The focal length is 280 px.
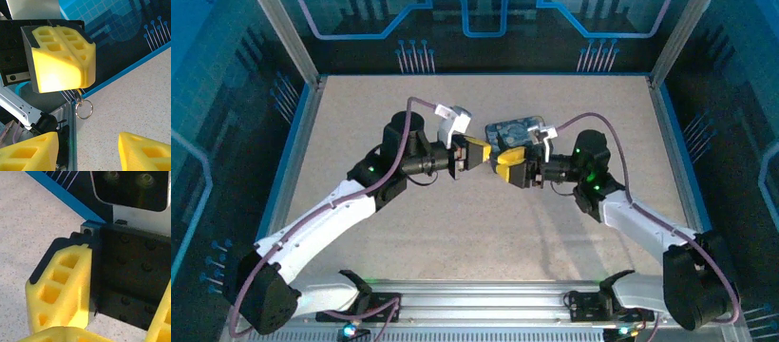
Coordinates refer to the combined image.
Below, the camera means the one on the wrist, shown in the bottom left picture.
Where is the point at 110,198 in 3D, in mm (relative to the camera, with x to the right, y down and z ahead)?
(14, -33, 159)

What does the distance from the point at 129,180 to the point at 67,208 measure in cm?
55.8

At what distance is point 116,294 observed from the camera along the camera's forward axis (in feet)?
0.627

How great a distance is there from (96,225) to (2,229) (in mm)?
388

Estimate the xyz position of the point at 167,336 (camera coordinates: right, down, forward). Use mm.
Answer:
(35, 35, 128)

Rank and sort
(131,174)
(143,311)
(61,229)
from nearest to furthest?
(131,174)
(143,311)
(61,229)

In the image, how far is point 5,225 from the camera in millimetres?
541

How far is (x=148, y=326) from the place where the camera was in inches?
7.53

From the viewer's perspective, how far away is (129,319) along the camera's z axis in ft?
0.645

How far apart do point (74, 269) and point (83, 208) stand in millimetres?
607

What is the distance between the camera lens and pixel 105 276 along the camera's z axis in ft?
0.626

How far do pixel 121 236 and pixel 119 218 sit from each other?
0.055 feet

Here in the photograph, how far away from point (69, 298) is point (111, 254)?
0.150 feet

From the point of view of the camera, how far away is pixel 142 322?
0.632ft

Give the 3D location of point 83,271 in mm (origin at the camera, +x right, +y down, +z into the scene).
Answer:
(-1, 8, 157)

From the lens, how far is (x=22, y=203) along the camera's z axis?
61.2cm

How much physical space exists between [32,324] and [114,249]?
0.229 feet

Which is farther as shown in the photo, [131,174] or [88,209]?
[88,209]

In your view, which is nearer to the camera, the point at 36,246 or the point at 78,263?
the point at 78,263

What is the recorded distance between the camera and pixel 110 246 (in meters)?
0.178

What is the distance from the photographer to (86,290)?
0.170 meters

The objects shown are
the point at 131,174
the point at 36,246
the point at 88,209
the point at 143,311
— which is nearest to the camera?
the point at 131,174

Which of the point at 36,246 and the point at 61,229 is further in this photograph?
the point at 61,229
